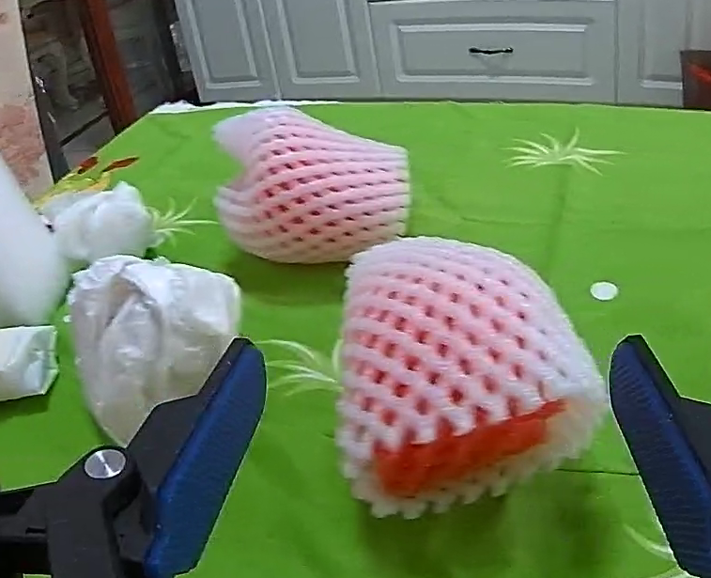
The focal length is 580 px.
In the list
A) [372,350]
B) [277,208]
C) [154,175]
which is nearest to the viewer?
[372,350]

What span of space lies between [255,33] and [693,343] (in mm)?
1879

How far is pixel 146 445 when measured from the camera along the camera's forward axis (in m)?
0.088

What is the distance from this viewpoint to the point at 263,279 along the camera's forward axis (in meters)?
0.297

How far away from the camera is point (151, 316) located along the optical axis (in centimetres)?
20.9

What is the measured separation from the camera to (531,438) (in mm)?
150

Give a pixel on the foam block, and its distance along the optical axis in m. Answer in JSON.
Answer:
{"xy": [1, 244], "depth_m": 0.263}

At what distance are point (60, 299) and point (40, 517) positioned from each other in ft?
0.857

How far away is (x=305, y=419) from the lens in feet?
0.732

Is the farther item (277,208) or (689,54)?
(689,54)

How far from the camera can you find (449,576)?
162mm

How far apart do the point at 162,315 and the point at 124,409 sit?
4.2 centimetres

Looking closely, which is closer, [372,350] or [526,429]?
[526,429]

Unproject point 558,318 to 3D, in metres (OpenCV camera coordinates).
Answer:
(0.056, 0.009, 0.156)

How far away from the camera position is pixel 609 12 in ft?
4.314

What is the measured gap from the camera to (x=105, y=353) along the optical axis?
207mm

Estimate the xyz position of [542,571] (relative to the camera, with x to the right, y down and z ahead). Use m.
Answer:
(0.053, 0.088, 0.155)

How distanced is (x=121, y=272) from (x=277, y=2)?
5.674ft
